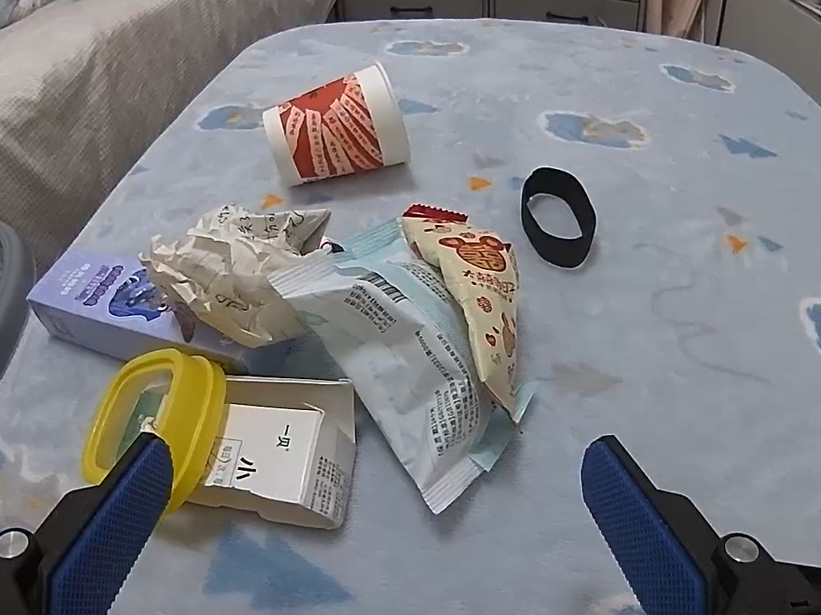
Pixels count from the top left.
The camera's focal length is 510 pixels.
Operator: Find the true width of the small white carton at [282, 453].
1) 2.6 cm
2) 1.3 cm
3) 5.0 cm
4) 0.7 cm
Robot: 3
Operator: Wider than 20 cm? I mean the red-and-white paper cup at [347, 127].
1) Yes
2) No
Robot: 2
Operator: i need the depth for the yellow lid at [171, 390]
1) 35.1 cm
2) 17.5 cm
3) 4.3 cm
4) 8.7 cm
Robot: 2
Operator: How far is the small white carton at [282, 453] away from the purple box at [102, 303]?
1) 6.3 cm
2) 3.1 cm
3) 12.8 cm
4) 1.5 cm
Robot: 3
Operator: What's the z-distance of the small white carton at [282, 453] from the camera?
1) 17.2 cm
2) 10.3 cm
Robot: 1
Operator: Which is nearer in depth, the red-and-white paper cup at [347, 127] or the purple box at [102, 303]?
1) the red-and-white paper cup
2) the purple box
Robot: 2
